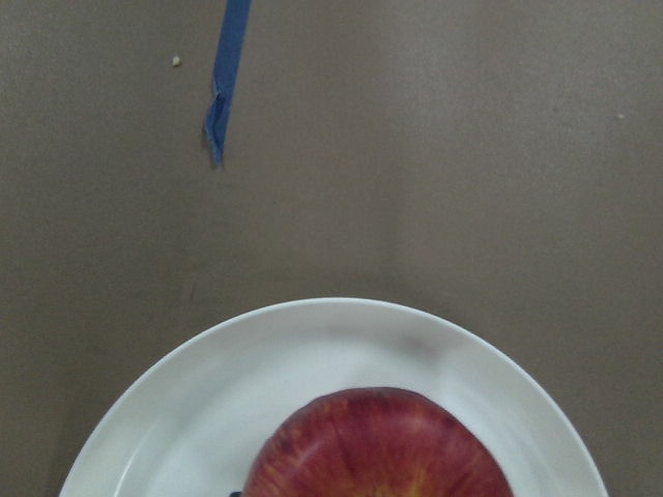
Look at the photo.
Question: how much farther is the point at [40, 215] compared to the point at [585, 475]
[mm]
Answer: 27 millimetres

Question: What's the depth of the point at [148, 108] in this frame, in mm?
Answer: 193 millimetres

Question: Distance of the point at [354, 31] from the lens, in mm?
Answer: 201 millimetres

Question: how far away is the point at [455, 151] from the point at [148, 108]
[mm]
Answer: 124 millimetres

